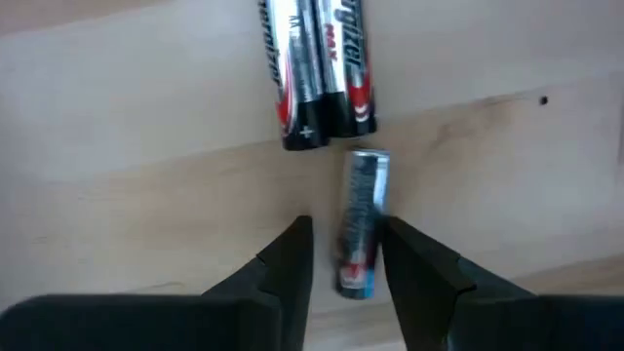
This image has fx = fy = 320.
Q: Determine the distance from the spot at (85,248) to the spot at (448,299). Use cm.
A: 10.7 centimetres
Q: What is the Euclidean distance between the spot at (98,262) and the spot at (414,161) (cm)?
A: 10.6 centimetres
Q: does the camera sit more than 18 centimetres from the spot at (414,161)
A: no
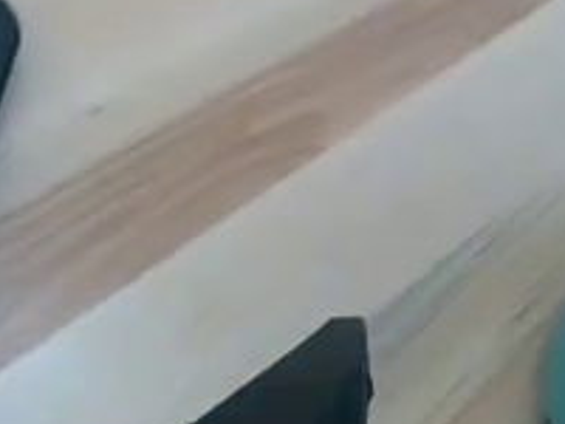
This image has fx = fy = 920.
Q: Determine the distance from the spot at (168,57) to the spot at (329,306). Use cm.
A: 7.9 centimetres
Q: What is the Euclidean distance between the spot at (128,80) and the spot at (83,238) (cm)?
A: 4.5 centimetres
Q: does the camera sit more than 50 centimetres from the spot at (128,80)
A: no
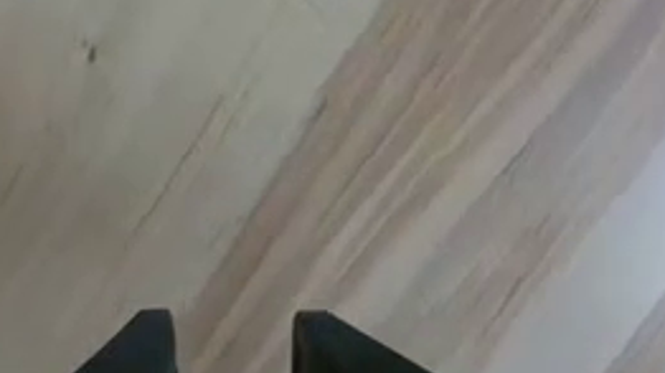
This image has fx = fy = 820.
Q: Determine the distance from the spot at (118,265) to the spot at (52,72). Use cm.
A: 3.1 centimetres
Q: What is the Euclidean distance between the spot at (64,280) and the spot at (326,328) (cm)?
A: 4.3 centimetres
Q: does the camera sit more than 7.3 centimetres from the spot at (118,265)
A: yes
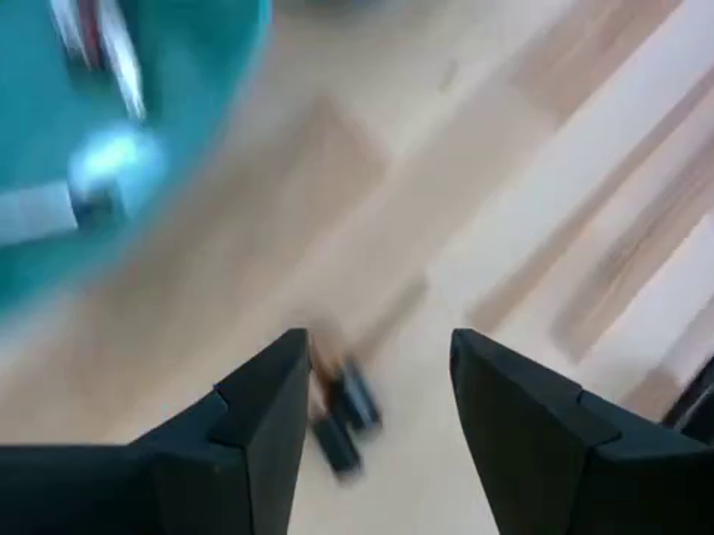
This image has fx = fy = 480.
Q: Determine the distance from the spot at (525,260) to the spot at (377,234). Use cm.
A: 7.4 centimetres
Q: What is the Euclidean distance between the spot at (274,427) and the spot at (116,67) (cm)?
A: 17.0 centimetres
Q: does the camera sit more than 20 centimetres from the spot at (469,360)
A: no
